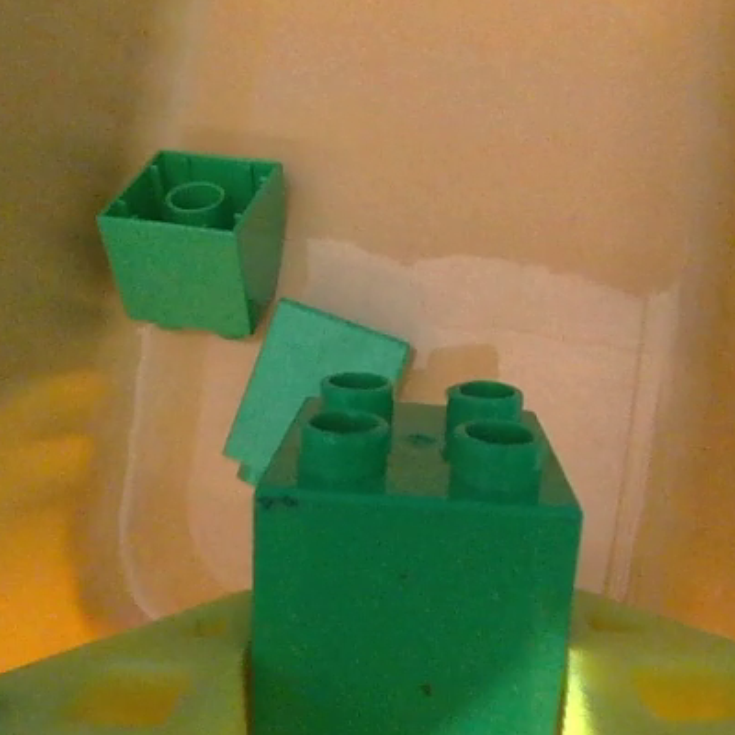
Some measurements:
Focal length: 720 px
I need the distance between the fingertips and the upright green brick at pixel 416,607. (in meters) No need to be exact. 0.02 m
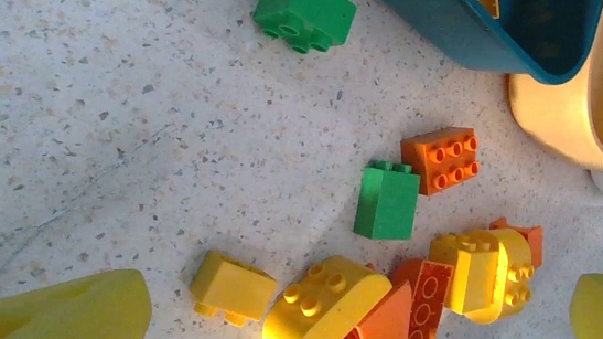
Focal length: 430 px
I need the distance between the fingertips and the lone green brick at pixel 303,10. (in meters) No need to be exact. 0.12 m
